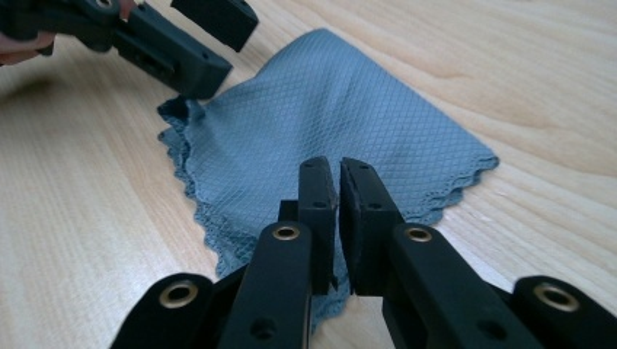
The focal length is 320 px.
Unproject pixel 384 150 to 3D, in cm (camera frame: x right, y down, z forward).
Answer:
(3.5, -1.1, 14.4)

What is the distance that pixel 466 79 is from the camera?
0.175 m

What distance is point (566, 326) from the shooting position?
0.154ft

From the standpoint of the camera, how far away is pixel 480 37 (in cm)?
19.4

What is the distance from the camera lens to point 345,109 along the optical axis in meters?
0.156

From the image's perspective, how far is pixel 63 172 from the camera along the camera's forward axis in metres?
0.160

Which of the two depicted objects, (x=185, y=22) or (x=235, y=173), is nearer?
(x=235, y=173)

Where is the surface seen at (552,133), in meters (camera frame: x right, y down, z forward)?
(0.117, -0.020, 0.150)

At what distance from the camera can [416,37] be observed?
0.199 m

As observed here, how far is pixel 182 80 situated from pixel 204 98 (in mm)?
12

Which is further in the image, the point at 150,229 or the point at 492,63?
the point at 492,63

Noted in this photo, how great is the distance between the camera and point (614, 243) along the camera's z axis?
119 mm

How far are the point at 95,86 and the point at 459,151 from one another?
214mm

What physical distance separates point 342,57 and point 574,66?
129 millimetres

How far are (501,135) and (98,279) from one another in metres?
0.190

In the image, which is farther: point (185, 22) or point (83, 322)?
point (185, 22)

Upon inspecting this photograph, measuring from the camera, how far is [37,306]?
4.85 inches

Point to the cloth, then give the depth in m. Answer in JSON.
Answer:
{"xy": [328, 115], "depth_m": 0.155}
